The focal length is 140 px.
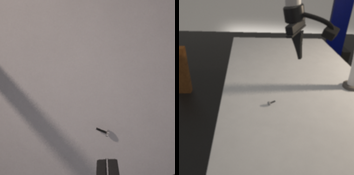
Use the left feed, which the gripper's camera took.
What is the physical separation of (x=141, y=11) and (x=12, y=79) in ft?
1.180

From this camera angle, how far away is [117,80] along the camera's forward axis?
0.353 meters

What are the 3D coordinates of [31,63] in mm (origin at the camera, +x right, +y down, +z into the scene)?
(-142, -61, 391)

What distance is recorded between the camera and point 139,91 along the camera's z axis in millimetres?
347

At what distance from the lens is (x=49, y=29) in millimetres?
362

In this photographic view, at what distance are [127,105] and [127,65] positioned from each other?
4.02 inches

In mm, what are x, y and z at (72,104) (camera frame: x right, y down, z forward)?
(-39, 45, 392)

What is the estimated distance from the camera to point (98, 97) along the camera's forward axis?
0.373m

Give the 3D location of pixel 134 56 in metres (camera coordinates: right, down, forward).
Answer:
(0.109, -0.073, 0.333)

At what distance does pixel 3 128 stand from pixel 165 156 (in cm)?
47.9

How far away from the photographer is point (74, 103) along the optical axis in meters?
0.391

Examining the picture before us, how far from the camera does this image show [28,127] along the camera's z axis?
0.439 meters

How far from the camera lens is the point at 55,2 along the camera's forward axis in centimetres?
34.6

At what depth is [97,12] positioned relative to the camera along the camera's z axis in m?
0.331

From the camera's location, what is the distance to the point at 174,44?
31.0 cm
